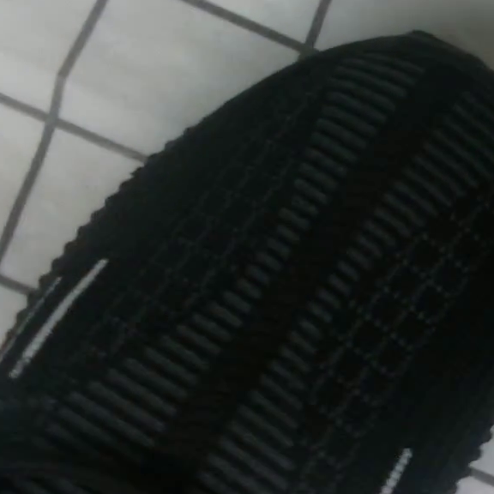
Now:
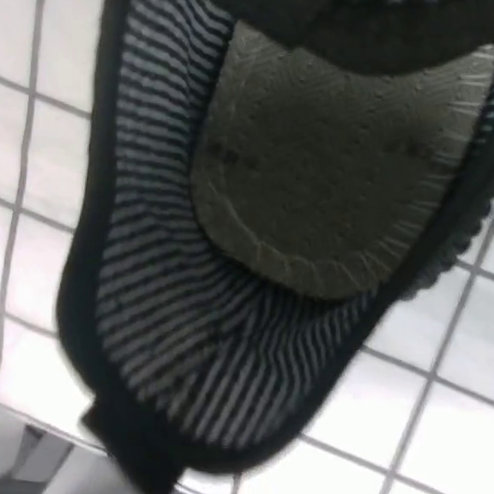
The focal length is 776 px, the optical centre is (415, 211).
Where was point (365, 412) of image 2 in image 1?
out of view
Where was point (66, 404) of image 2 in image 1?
out of view
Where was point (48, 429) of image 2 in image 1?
out of view
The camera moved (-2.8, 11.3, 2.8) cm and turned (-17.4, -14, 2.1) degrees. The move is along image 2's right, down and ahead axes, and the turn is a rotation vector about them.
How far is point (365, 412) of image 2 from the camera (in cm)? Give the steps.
Match in image 1: out of view, so can't triangulate
Estimated depth ≈ 25.2 cm
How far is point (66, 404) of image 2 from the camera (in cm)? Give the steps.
Match in image 1: out of view, so can't triangulate
Estimated depth ≈ 27.9 cm
